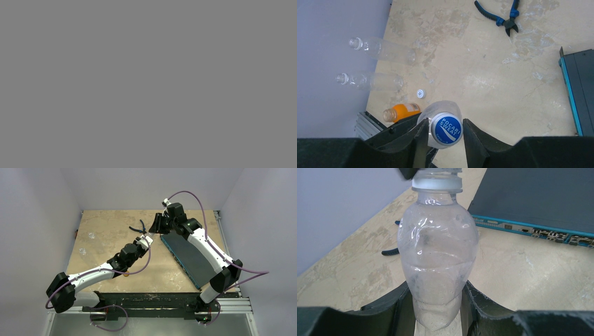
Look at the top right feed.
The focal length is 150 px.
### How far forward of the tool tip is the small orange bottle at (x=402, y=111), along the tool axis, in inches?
Measured along the approach axis, the fingertips are short of the small orange bottle at (x=402, y=111) by 8 inches.

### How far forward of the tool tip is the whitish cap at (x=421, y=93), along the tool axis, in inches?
Measured along the approach axis, the fingertips are short of the whitish cap at (x=421, y=93) by 11 inches.

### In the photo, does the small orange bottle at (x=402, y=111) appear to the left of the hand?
Yes.

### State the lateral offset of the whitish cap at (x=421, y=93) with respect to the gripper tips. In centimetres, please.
The side-to-side move that centers the gripper on the whitish cap at (x=421, y=93) is 8 centimetres to the left.

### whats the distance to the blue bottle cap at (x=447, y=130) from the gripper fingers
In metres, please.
Measured at the fingertips, my distance to the blue bottle cap at (x=447, y=130) is 0.01 metres.

